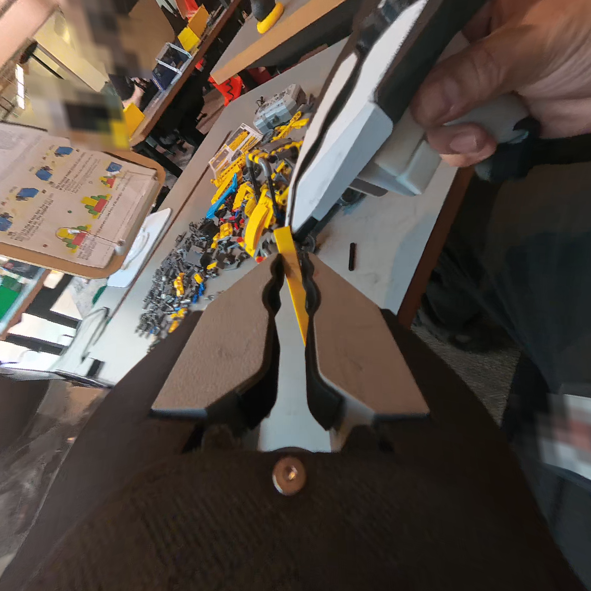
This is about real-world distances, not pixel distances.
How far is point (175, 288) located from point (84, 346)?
34.1 cm

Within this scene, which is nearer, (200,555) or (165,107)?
(200,555)

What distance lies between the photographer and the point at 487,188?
1.070 ft

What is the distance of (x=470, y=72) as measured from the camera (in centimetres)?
10.7

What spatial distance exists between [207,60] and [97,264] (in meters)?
2.014

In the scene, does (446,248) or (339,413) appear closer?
(339,413)

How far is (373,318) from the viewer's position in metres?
0.092

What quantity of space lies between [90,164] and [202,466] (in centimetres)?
76.4

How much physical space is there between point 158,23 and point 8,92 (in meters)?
5.378

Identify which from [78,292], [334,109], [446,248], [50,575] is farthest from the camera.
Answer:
[78,292]

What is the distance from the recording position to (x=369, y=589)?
1.60 inches

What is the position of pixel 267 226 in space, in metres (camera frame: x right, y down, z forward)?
(-0.031, -0.080, 0.313)

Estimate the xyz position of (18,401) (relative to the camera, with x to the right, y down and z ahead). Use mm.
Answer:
(-335, 127, 341)

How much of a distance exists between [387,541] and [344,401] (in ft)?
0.088

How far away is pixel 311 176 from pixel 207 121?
4200mm

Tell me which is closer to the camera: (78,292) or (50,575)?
(50,575)

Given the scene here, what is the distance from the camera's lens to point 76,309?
6.339 ft

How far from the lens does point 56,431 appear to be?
13.06 inches

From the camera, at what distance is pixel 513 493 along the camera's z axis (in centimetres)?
5.4

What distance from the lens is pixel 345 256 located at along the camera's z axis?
28.2cm

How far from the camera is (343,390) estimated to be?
0.070 m

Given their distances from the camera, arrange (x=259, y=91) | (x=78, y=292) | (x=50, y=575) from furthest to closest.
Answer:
(x=78, y=292) → (x=259, y=91) → (x=50, y=575)

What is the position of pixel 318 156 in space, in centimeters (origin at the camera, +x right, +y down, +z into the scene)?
(1.1, -6.4, 12.4)
